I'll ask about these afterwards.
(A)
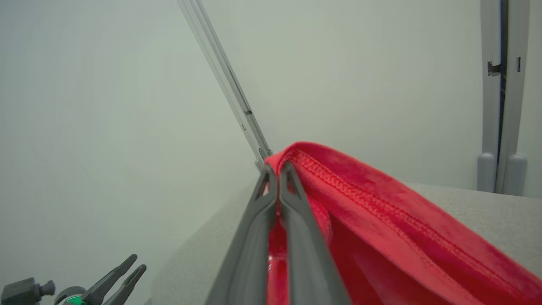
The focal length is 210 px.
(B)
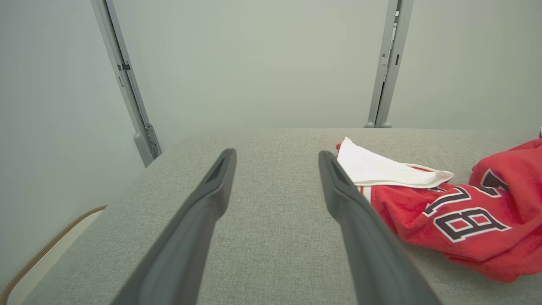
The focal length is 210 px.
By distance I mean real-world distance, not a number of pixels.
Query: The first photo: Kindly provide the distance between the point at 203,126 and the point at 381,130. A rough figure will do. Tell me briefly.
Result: approx 75 cm
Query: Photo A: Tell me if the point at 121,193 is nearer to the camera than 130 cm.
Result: yes
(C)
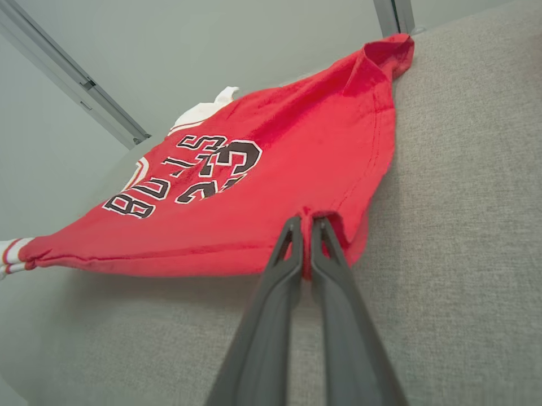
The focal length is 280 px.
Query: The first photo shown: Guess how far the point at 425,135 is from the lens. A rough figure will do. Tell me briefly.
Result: Around 66 cm.
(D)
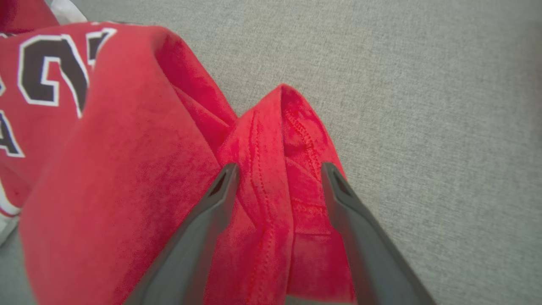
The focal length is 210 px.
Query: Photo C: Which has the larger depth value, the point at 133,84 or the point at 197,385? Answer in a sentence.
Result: The point at 133,84 is deeper.
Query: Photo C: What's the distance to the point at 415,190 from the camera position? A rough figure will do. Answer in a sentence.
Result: That's 18 cm.
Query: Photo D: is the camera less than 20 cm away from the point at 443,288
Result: yes
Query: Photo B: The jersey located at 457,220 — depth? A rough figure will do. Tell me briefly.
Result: Somewhere near 18 cm.
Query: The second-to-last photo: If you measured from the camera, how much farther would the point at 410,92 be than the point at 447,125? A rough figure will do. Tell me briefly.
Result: Looks like 5 cm.
